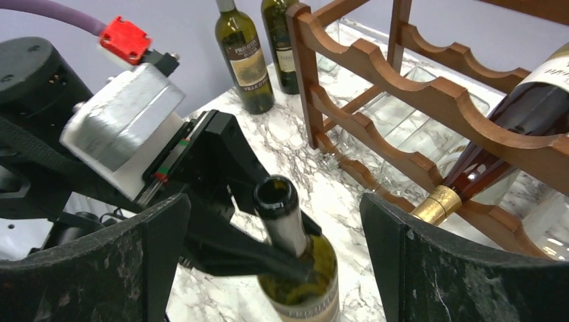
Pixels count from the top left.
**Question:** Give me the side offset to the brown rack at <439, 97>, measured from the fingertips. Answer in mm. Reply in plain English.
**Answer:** Lining my fingers up with the brown rack at <439, 97> takes a sideways move of 139 mm to the right.

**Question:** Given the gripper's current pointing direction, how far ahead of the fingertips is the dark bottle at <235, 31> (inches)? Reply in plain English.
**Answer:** The forward distance from the fingertips along the tool axis to the dark bottle at <235, 31> is 16.1 in.

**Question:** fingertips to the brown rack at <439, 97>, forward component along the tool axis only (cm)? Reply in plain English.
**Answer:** Projected onto the approach axis, the distance from the fingertips to the brown rack at <439, 97> comes to 12.3 cm.

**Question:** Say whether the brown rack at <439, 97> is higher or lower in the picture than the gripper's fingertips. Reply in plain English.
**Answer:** In the picture, the brown rack at <439, 97> appears higher than the gripper's fingertips.

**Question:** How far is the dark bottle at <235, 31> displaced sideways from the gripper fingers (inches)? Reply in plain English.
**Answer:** The left/right gap between the gripper fingers and the dark bottle at <235, 31> measures 3.1 in to the left.

